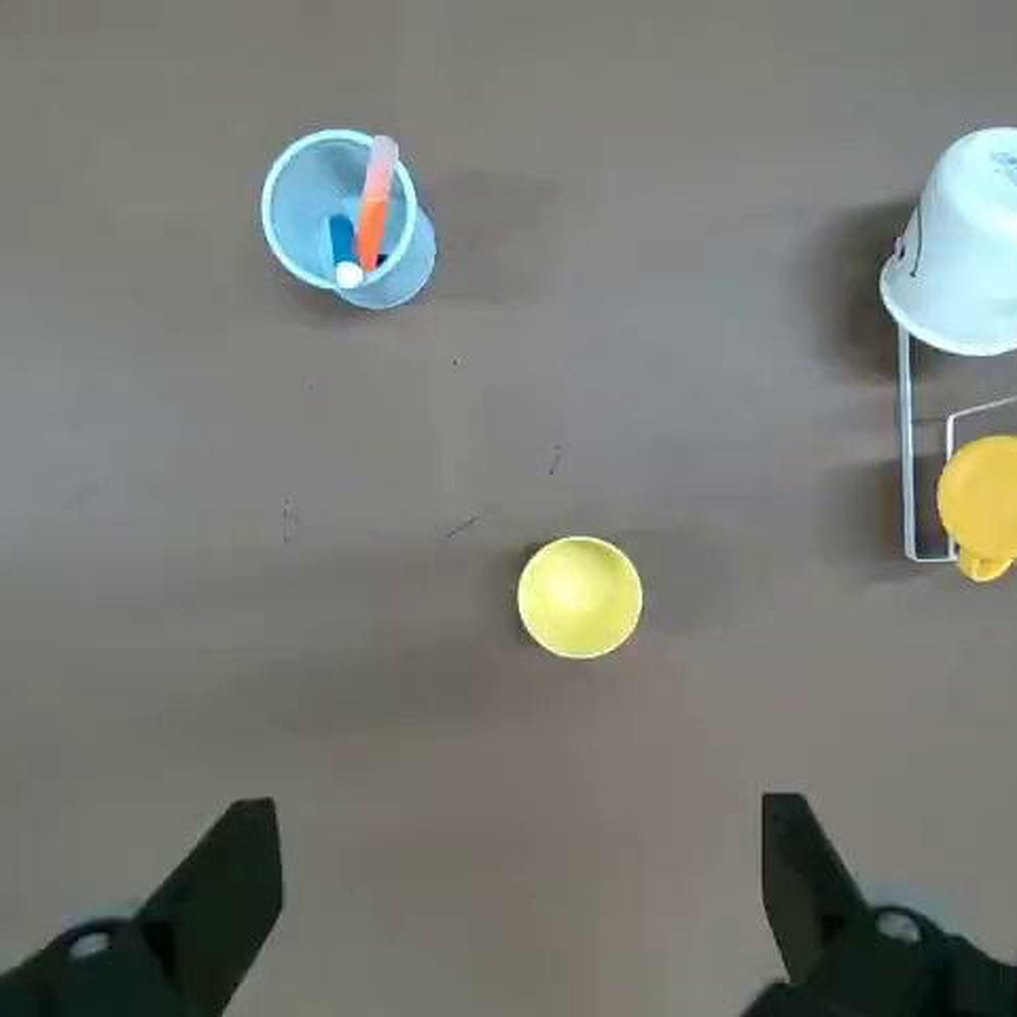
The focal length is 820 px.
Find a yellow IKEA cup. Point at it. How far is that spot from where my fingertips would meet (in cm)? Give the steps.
Where the fingertips would meet: at (527, 799), depth ≈ 15.6 cm
Yellow IKEA cup: at (579, 594), depth ≈ 55.9 cm
Ahead = object depth - fingertip depth = 55.9 - 15.6 = 40.3 cm
Right of the fingertips ≈ 1.3 cm
Down from the fingertips ≈ 0.1 cm
Distance = √(ahead² + right² + down²) = √(40.3² + 1.3² + 0.1²) = 40.3 cm
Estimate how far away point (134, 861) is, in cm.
61.4
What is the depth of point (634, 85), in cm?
55.0
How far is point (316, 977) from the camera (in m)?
0.620
